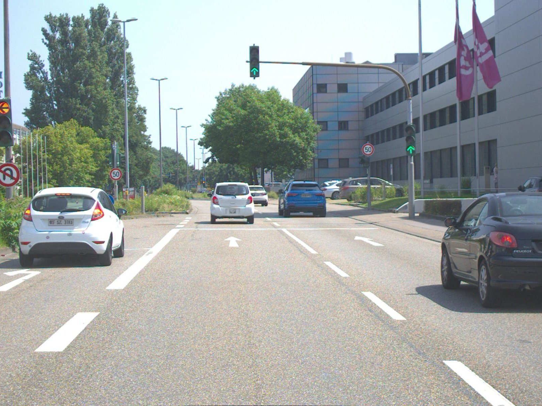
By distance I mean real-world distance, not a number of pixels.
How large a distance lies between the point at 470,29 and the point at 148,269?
39964mm

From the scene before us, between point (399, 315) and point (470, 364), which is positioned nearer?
point (470, 364)

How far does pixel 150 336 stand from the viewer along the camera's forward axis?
1138 centimetres

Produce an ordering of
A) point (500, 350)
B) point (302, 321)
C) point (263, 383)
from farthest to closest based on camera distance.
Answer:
1. point (302, 321)
2. point (500, 350)
3. point (263, 383)

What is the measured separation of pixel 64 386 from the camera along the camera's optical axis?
8.57 m

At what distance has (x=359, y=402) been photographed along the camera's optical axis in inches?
316

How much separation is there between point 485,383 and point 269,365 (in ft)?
6.05

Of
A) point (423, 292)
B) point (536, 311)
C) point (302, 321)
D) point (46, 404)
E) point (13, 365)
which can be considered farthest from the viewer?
point (423, 292)

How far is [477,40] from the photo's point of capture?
186ft

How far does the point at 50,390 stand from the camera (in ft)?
27.9

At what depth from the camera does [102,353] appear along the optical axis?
10355mm

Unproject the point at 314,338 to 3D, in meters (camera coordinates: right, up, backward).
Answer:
(0.42, -1.30, -11.23)

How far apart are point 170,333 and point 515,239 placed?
4.00 m

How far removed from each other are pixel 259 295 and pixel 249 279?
7.78 ft

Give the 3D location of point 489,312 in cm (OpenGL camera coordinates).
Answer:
(252, -126, -1341)

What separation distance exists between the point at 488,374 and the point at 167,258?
46.4ft

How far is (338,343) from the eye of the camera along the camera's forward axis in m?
10.9

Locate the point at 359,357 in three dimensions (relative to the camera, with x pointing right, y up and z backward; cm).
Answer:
(77, -133, -1008)

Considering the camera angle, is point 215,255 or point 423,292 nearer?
point 423,292

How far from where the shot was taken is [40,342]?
1093cm

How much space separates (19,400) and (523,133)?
5252 cm

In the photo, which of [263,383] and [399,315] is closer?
[263,383]

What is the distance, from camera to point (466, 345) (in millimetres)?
10702
